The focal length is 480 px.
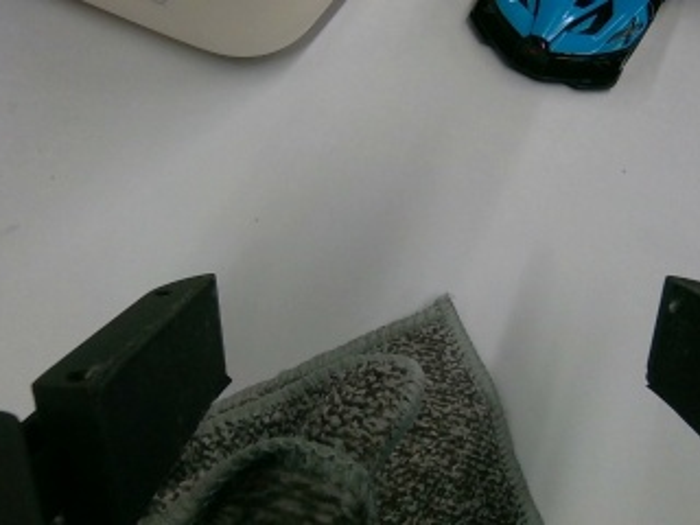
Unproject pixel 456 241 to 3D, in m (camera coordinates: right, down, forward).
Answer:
(0.037, -0.007, 0.162)

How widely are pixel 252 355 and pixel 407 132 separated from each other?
9.9cm

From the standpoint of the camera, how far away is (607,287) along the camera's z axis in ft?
0.504

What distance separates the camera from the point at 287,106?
0.188 m

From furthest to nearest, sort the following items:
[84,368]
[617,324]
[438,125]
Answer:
[438,125] → [617,324] → [84,368]

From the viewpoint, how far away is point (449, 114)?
0.184 meters

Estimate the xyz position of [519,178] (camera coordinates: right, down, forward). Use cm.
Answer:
(6.3, -3.1, 17.1)

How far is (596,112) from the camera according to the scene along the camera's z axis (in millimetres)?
182

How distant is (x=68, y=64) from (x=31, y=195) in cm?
6.1

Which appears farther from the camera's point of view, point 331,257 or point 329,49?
point 329,49

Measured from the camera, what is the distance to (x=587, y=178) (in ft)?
0.558

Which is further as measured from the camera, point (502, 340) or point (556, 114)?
point (556, 114)

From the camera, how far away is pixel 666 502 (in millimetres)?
128

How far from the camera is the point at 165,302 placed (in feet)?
0.272

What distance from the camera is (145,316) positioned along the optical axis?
7.9 cm

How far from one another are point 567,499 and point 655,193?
11.3 centimetres

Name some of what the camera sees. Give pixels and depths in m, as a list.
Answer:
- grey knitted cloth [368, 436]: 0.096 m
